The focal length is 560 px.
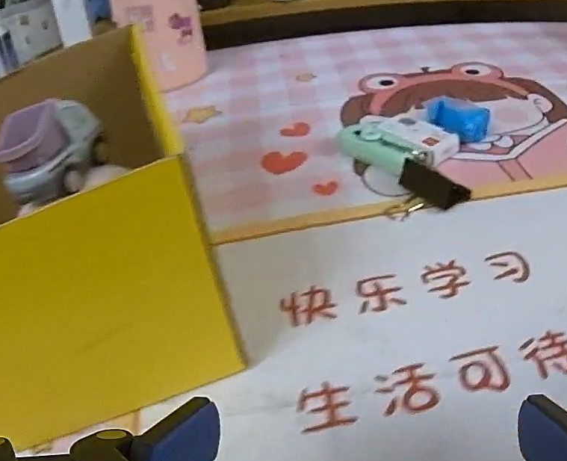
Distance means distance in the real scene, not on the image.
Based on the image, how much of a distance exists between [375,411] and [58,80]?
0.291 m

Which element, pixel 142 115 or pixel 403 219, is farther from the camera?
pixel 142 115

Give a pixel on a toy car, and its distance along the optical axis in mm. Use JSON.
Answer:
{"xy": [51, 155], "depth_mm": 261}

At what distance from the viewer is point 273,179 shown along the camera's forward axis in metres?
0.389

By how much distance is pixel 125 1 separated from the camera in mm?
492

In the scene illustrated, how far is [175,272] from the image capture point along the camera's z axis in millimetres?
213

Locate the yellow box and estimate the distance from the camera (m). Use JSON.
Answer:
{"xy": [17, 308], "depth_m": 0.194}

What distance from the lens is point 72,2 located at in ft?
1.931

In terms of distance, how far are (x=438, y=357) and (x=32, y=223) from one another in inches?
7.24

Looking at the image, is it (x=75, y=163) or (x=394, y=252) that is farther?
(x=394, y=252)

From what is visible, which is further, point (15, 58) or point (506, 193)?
point (15, 58)

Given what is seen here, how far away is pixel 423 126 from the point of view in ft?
1.283

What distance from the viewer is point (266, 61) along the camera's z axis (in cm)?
57.6

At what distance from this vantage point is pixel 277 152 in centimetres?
41.8

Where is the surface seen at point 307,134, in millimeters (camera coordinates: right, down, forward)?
(18, -75, 433)

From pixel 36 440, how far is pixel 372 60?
1.517ft

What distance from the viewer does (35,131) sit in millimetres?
265

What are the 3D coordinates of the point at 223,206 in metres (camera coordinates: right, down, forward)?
(-0.040, -0.016, 0.370)

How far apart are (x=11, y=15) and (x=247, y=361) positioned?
0.697 m
